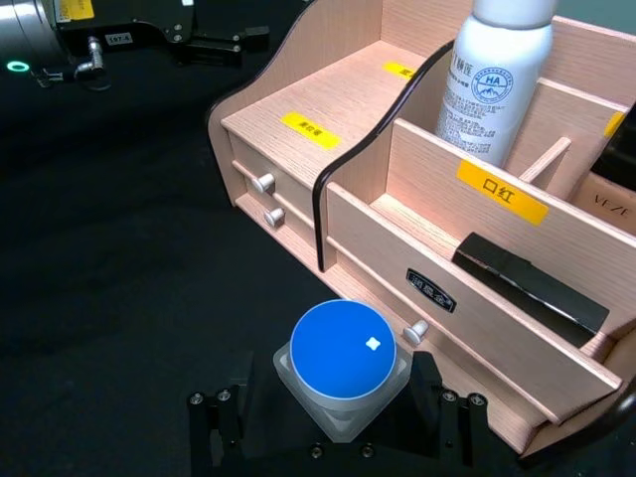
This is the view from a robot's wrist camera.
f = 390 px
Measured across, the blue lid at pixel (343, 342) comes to 5 cm.
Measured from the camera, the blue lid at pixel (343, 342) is 20 cm away.
